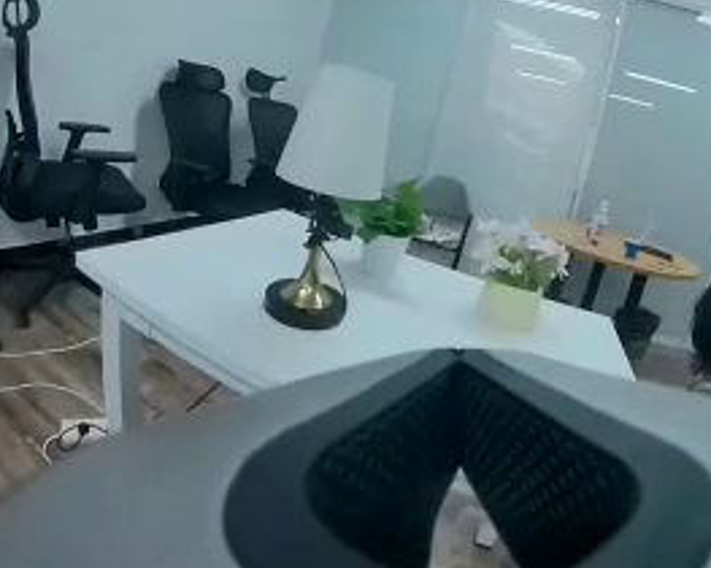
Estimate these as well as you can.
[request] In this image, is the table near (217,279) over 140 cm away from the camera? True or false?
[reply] false
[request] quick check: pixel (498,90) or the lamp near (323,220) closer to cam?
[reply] the lamp near (323,220)
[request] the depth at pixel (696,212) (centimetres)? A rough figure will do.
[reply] ~203 cm
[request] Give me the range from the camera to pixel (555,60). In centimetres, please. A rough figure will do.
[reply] ~209 cm
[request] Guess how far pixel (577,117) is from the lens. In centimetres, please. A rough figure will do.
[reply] ~215 cm
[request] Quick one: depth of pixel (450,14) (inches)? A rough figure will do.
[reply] ~89 in
